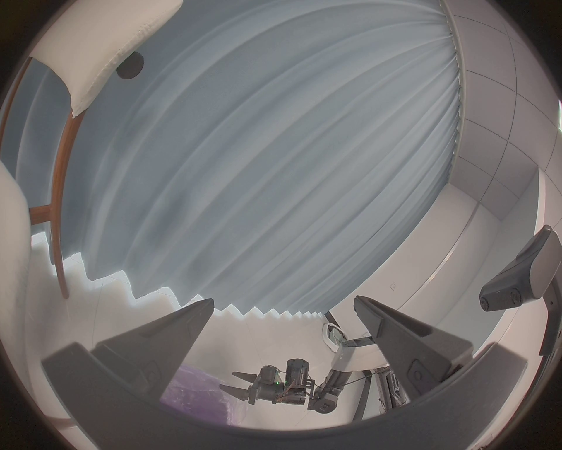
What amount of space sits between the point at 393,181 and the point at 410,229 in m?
1.226

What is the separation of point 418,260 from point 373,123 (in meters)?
1.912

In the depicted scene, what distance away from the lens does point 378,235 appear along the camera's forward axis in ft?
3.395

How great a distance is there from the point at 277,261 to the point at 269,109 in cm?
58.3

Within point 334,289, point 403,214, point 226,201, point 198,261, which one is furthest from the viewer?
point 334,289

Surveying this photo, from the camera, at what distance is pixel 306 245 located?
0.712 m

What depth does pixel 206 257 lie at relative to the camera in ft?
1.760

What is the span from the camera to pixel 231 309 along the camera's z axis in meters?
0.856

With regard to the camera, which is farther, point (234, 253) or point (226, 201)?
point (234, 253)

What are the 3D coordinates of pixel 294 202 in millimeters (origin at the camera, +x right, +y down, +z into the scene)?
(45, -83, 529)

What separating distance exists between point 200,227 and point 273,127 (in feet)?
1.155

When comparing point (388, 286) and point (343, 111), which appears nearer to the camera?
point (343, 111)

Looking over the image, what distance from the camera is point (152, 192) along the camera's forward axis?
0.313 metres

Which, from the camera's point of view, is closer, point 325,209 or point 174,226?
point 174,226

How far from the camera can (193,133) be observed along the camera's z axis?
11.13 inches

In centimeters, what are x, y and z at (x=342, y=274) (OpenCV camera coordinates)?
(48.2, 38.5, 112.7)

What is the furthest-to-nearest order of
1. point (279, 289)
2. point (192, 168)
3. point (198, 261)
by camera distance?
point (279, 289) > point (198, 261) > point (192, 168)

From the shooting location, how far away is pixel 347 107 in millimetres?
395

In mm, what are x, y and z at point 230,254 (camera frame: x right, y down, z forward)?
(-200, 113, 583)

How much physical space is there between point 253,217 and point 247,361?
0.765 meters

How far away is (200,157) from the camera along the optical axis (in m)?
0.339

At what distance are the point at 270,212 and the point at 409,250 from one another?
1997mm

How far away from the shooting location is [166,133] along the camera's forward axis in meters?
0.234
